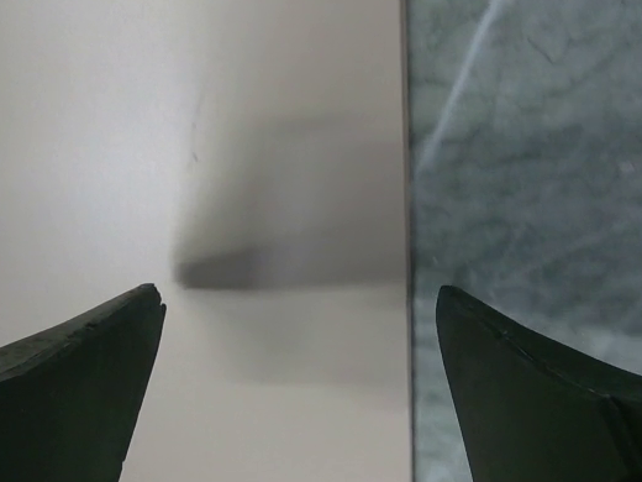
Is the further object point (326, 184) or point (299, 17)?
point (326, 184)

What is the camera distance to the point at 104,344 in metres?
0.11

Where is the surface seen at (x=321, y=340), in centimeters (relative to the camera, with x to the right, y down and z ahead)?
(0.0, 3.6, 17.7)

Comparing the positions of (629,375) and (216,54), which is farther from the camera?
(216,54)

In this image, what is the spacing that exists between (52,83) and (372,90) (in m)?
0.10

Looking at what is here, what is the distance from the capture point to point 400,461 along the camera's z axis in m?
0.20

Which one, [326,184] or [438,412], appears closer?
[326,184]

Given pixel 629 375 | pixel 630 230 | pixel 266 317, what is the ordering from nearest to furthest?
pixel 629 375 < pixel 630 230 < pixel 266 317

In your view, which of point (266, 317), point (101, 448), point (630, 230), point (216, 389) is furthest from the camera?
point (216, 389)

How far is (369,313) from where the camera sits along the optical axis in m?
0.17

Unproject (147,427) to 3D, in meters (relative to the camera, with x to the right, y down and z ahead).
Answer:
(-0.082, 0.088, 0.228)

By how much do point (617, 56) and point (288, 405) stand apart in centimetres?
16.2

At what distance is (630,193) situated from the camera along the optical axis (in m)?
0.13

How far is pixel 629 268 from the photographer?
0.14 meters

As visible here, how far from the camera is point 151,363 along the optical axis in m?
0.14

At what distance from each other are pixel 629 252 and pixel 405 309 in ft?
0.22

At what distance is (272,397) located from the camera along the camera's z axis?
198mm

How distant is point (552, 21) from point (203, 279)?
0.13m

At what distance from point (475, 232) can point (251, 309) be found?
84 mm

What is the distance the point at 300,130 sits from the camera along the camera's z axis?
0.14 metres

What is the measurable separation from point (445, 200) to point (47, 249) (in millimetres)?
152

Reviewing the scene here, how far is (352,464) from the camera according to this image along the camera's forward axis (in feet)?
0.67

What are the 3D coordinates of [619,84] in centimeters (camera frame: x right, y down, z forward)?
(7.2, -3.8, 11.7)
